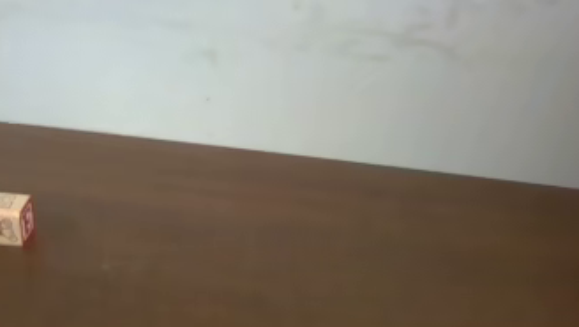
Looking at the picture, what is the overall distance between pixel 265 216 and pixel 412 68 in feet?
0.722

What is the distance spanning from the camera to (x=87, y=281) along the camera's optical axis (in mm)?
384

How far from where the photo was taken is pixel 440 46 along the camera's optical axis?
58.8 centimetres

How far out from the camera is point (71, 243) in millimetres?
425

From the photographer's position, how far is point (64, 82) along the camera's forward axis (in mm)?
602

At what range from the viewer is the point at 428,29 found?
0.580m

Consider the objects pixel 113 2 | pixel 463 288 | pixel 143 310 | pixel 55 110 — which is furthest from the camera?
pixel 55 110

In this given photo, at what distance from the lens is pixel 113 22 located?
577 millimetres

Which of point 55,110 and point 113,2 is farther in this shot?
point 55,110

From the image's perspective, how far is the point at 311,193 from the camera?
555 millimetres

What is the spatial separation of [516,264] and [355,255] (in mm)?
136

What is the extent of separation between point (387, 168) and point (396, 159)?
1.4 cm

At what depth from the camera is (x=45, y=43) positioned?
585 mm

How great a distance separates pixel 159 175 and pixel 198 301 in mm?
195

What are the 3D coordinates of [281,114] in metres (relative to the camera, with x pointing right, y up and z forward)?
(-0.010, 0.051, 0.617)

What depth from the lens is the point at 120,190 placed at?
0.512 metres

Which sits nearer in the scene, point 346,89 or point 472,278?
point 472,278

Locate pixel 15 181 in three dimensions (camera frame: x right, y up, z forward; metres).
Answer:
(-0.252, -0.016, 0.503)

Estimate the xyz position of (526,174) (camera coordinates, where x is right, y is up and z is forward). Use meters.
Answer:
(0.253, -0.013, 0.645)

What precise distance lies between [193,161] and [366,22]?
0.717 feet

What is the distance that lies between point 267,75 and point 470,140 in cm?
22.5

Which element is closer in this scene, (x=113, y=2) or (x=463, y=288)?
(x=463, y=288)

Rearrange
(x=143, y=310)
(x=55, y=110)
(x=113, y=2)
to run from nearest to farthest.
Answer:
1. (x=143, y=310)
2. (x=113, y=2)
3. (x=55, y=110)
